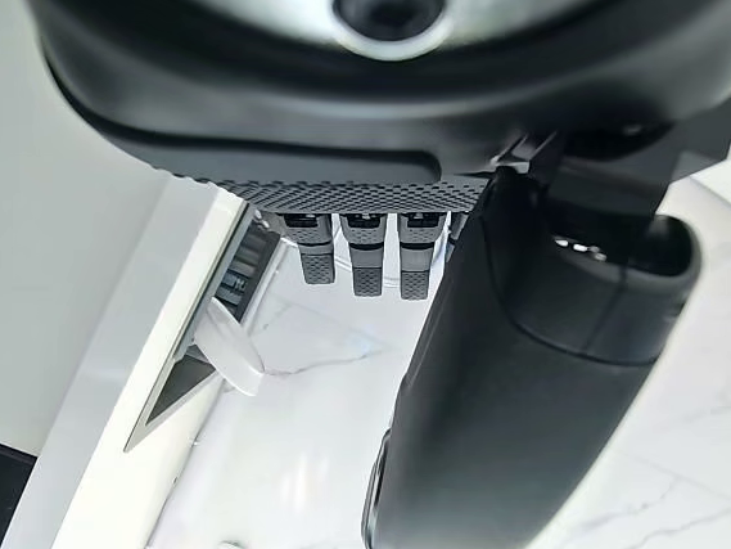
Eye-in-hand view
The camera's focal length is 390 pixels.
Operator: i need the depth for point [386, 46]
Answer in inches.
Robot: Around 2.0 inches.
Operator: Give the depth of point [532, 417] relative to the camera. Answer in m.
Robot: That's 0.063 metres.
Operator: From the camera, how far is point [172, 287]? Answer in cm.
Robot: Approximately 35.0 centimetres.
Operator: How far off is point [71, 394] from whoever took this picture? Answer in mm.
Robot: Close to 344 millimetres.
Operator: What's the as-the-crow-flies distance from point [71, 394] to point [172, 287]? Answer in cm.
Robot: About 11.7 centimetres.
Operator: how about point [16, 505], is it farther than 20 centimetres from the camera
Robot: yes
